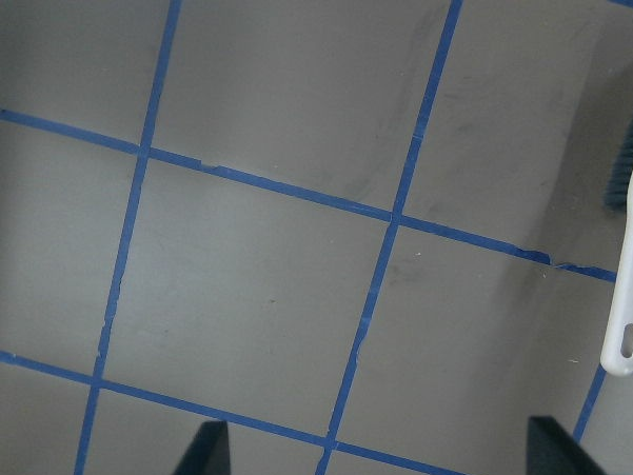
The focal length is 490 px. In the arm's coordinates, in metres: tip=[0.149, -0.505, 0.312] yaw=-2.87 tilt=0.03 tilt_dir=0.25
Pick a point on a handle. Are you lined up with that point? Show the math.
Handle: at (630, 292)
Spot straight below the gripper: (361, 282)
Gap right in the image: about 0.216 m
Gap up in the image: about 0.002 m
Image right, in the arm's axes = (cos(yaw), sin(yaw)) = (cos(-2.87), sin(-2.87)) = (-0.963, -0.268)
Image up, in the arm's axes = (-sin(yaw), cos(yaw)) = (0.268, -0.963)
Move = gap right * image right + gap up * image up = 0.216 * (-0.963, -0.268) + 0.002 * (0.268, -0.963) = (-0.207, -0.060) m
New position = tip + move = (0.149, -0.505) + (-0.207, -0.060) = (-0.058, -0.565) m
Distance to move = sqrt((-0.207)^2 + (-0.060)^2) = 0.216 m
Lined up (within 0.02 m)? 0.216 >= 0.02, so no
